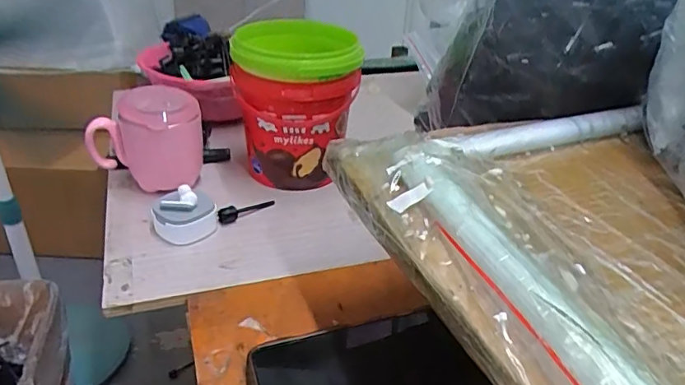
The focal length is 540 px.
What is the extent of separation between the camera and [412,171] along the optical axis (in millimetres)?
326

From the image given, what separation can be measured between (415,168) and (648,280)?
137mm

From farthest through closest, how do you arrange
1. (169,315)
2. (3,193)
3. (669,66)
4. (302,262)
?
(169,315) → (3,193) → (302,262) → (669,66)

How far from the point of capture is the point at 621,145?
1.306ft

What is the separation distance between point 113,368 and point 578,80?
121.2 centimetres

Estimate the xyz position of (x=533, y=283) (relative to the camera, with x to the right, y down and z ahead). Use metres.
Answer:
(0.083, 0.040, 0.233)

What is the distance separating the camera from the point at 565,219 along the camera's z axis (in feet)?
1.003

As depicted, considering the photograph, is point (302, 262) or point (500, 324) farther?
point (302, 262)

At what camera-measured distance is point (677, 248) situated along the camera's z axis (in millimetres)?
286

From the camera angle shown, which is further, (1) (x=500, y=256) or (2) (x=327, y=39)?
(2) (x=327, y=39)

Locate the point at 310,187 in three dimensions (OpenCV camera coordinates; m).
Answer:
(-0.035, -0.006, 0.598)

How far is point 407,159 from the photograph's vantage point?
1.096 feet

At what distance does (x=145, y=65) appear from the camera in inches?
27.35

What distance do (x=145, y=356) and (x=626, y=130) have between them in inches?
47.10

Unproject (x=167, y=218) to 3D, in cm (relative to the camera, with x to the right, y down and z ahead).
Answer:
(-16.2, 2.4, 49.6)

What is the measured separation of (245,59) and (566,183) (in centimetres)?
32.4

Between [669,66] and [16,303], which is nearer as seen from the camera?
[669,66]

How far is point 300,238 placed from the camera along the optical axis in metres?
0.514

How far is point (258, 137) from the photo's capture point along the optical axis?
0.569m

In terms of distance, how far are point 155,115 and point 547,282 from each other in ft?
1.351

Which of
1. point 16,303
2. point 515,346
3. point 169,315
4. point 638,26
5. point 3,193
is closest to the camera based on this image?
point 515,346

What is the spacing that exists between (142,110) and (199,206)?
0.116 meters

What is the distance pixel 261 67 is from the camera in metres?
0.514
